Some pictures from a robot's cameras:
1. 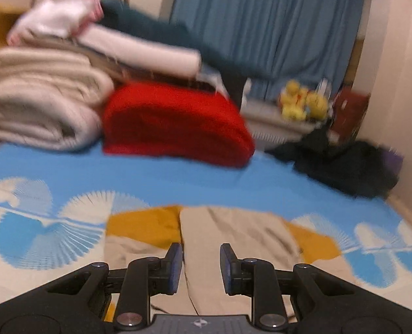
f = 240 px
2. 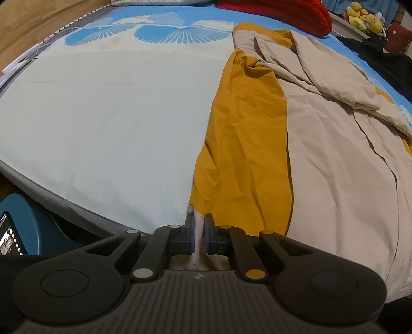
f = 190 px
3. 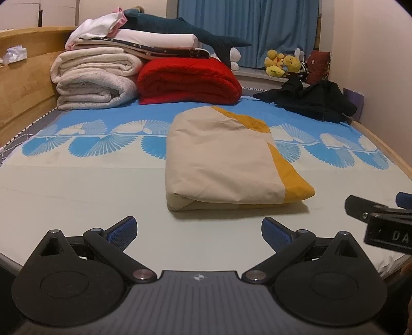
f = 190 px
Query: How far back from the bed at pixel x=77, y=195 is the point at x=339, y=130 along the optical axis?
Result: 47.7 centimeters
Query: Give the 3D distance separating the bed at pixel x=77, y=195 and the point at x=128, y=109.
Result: 68.1 centimeters
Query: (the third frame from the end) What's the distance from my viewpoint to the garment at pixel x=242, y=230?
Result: 55.2 centimeters
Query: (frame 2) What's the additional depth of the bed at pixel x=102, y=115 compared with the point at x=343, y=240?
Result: 8.3 centimeters
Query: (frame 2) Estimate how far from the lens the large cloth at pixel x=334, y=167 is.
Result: 20.9 centimeters
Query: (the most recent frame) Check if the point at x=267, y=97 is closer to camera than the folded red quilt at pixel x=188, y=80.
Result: nope
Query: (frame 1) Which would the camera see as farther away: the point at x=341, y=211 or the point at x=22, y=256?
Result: the point at x=341, y=211
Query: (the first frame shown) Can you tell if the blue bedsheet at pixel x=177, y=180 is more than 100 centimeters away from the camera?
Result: nope
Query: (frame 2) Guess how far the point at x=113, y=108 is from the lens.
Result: 25.7 centimeters
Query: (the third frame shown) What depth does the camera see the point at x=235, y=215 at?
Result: 38.0 centimeters
